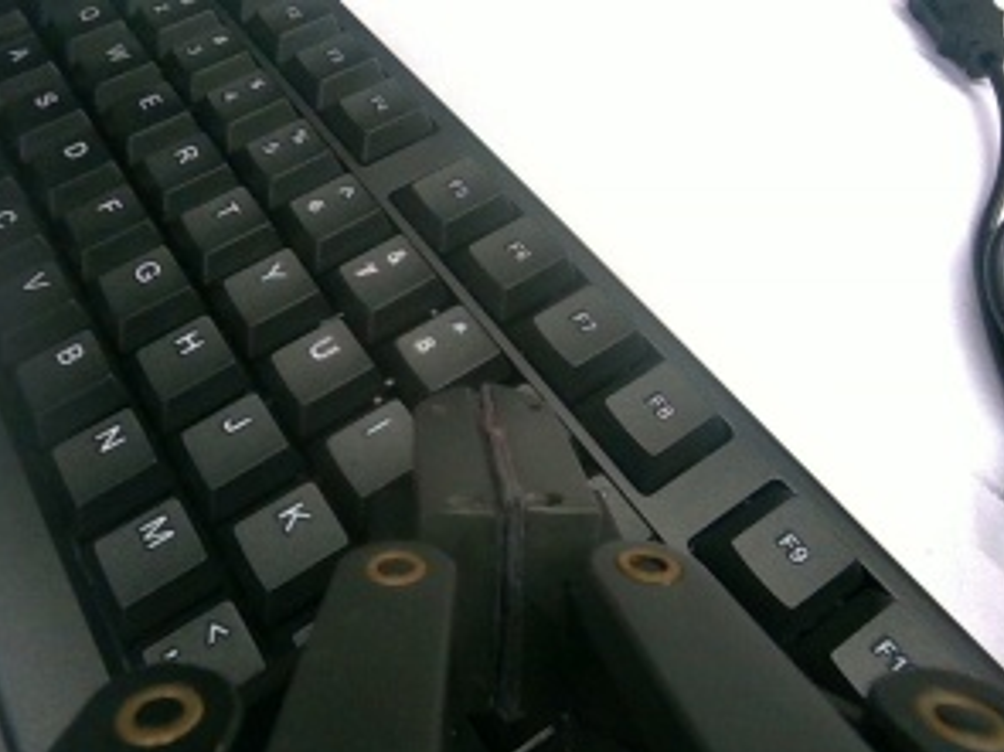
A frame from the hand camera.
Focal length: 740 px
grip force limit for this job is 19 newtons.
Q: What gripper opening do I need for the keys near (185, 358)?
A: Maybe 1.5 centimeters.
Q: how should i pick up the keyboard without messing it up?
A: grip it by the edges of its frame and avoid pressing or prying on the keys.
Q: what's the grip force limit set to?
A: 19 newtons
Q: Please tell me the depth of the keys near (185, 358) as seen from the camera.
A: Around 12.7 centimeters.
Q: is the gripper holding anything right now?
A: no, its jaws look closed together with nothing visible between them, just over the keyboard.
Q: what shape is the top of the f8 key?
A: it's roughly square with slightly rounded corners.
